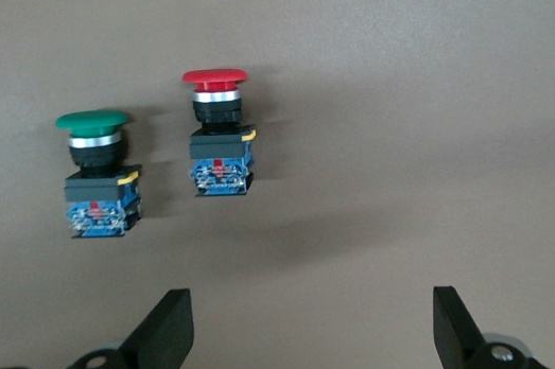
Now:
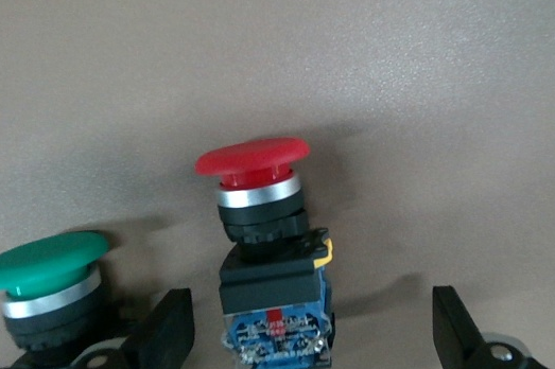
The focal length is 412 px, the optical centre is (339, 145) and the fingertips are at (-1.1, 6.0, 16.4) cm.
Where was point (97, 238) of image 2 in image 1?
[120, 113]
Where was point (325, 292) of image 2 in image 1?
[249, 158]
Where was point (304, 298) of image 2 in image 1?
[235, 156]
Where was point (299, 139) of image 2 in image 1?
[243, 70]
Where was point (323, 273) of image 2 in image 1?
[248, 146]
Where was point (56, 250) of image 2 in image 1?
[98, 115]
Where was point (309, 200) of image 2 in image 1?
[245, 106]
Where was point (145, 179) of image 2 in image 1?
[149, 84]
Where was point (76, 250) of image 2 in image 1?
[109, 117]
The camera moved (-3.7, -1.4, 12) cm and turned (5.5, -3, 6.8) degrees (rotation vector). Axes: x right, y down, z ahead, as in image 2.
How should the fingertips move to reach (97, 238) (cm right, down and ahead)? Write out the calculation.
Same point in image 1: (120, 113)
Lens distortion: small
With the camera's turn undone = (120, 113) rotated by (-5.5, 3, -6.8) degrees = (147, 177)
Disparity in y = 177 - 238 = -61 px
Pixels from centre = 177 - 145 = 32 px
Depth = (focal length × move down - pixels from centre × move ahead) / disparity = (412 × (-1.4) - 32 × 12) / (-61) = (-576.8 - 384) / (-61) = -960.8 / (-61) = 15.8 cm
Right of the camera = (x - centre x) × depth / focal length = (97 - 339) × 15.8 / 412 = -9.3 cm
Down from the camera = (y - centre y) × depth / focal length = (238 - 145) × 15.8 / 412 = 3.6 cm
From the fingertips = (right, down, depth) - fingertips = (-9.3, 3.6, 15.8) - (-1.1, 6.0, 16.4) = (-8.2, -2.4, -0.6) cm
Between the fingers? no
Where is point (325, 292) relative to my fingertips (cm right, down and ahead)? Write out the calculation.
Same point in image 1: (249, 158)
Lens distortion: small
With the camera's turn undone = (249, 158) rotated by (-5.5, 3, -6.8) degrees = (275, 207)
Disparity in y = 207 - 292 = -85 px
Pixels from centre = 207 - 145 = 62 px
Depth = (focal length × move down - pixels from centre × move ahead) / disparity = (412 × (-1.4) - 62 × 12) / (-85) = (-576.8 - 744) / (-85) = -1320.8 / (-85) = 15.5 cm
Right of the camera = (x - centre x) × depth / focal length = (325 - 339) × 15.5 / 412 = -0.5 cm
Down from the camera = (y - centre y) × depth / focal length = (292 - 145) × 15.5 / 412 = 5.5 cm
From the fingertips = (right, down, depth) - fingertips = (-0.5, 5.5, 15.5) - (-1.1, 6.0, 16.4) = (0.6, -0.5, -0.9) cm
Between the fingers? yes
